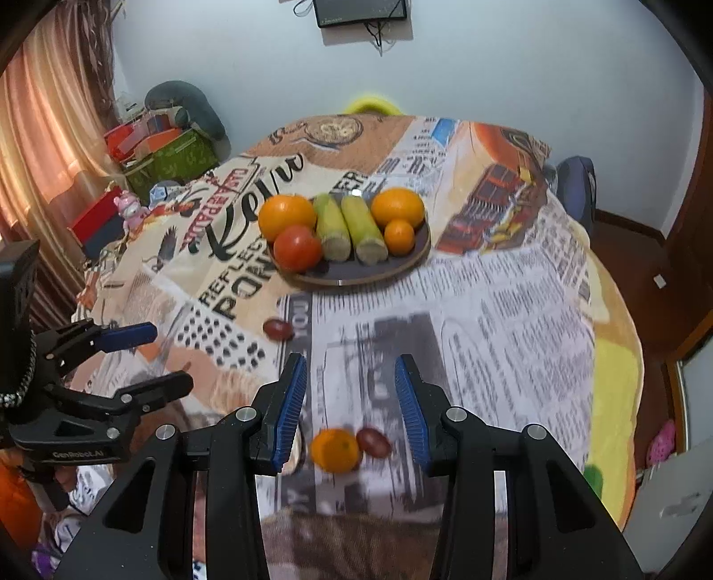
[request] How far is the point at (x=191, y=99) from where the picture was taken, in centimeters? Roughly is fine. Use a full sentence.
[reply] The point at (x=191, y=99) appears at a camera distance of 106 cm.
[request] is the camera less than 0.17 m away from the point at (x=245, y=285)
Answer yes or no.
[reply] no
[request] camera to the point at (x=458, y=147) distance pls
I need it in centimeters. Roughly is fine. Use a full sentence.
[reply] The distance between the lens and the point at (x=458, y=147) is 44 cm.
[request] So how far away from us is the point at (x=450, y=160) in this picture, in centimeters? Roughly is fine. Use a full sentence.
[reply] Along the camera's viewing axis, the point at (x=450, y=160) is 42 cm out.
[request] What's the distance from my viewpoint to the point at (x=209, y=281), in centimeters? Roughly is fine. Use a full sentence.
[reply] From where the picture was taken, the point at (x=209, y=281) is about 32 cm away.
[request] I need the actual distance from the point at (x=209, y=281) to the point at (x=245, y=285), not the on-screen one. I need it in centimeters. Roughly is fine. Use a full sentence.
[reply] The Euclidean distance from the point at (x=209, y=281) to the point at (x=245, y=285) measures 6 cm.
